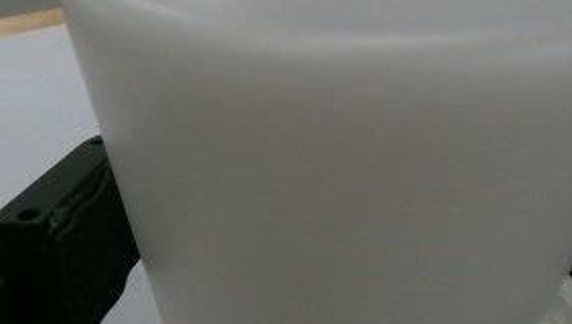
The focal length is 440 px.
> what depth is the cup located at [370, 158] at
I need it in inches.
Around 2 in.
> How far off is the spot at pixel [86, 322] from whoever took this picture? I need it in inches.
3 in or so.
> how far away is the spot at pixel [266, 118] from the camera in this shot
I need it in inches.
That's 2 in.
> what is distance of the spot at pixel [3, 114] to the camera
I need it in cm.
I'd estimate 27 cm.
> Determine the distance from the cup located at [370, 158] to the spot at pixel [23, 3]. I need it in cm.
Roughly 172 cm.
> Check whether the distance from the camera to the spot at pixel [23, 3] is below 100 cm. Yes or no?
no
